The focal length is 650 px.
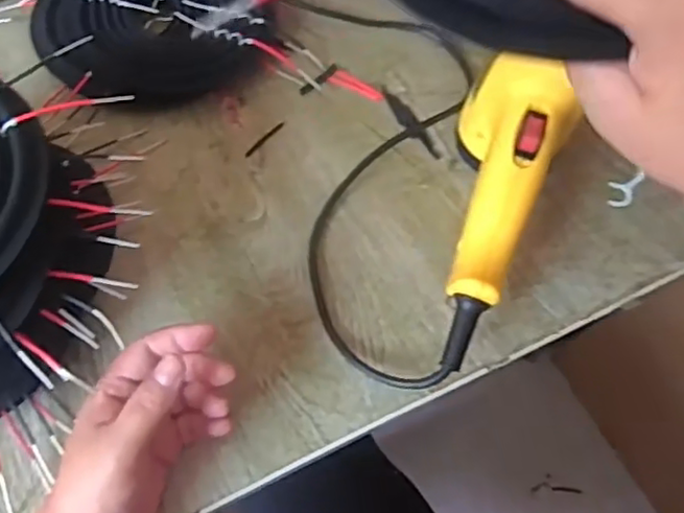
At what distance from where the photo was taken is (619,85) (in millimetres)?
229

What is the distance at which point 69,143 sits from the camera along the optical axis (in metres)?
0.475

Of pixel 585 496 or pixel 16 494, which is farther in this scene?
pixel 585 496

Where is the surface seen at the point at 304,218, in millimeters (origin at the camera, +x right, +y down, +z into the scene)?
(-31, -30, 484)

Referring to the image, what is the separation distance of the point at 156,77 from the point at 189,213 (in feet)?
0.431

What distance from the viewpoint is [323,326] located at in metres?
0.448

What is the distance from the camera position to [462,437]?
1073 millimetres

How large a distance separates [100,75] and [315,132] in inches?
7.18

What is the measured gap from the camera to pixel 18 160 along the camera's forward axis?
329 mm

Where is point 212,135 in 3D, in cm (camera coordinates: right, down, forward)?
(-10.6, -9.9, 50.6)

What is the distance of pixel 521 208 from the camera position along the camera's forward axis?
422 mm

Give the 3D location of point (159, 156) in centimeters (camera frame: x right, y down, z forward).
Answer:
(-14.5, -8.0, 48.7)

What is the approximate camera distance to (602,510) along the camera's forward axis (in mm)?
1130

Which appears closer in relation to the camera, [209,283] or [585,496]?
[209,283]

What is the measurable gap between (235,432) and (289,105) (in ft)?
0.862

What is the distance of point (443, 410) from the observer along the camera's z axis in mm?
1063

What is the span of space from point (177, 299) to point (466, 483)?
0.740 m

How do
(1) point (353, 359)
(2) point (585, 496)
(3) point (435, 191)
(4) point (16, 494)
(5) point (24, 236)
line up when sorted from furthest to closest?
1. (2) point (585, 496)
2. (3) point (435, 191)
3. (1) point (353, 359)
4. (4) point (16, 494)
5. (5) point (24, 236)

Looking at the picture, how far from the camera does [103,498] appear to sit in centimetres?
32.2

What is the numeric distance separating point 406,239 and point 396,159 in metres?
0.069

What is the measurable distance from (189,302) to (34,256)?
13.4 cm

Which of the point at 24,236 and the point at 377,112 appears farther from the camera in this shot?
the point at 377,112

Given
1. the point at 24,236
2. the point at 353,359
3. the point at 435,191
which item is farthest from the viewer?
the point at 435,191
